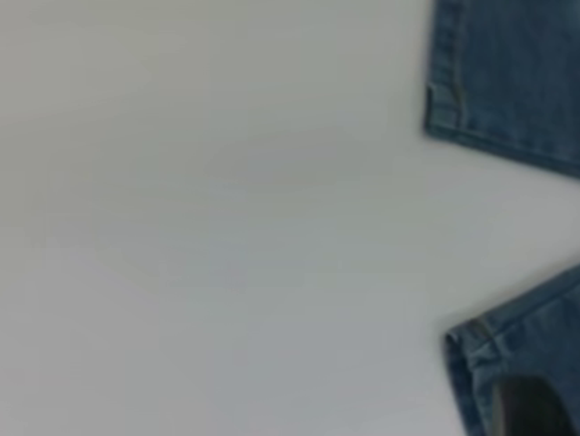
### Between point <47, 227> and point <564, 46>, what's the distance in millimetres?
293 millimeters

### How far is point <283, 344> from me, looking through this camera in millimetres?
421 millimeters

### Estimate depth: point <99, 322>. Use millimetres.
431 millimeters

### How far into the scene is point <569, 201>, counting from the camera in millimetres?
438 millimeters

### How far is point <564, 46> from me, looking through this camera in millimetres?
467 millimeters

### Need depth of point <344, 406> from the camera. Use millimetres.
409 millimeters

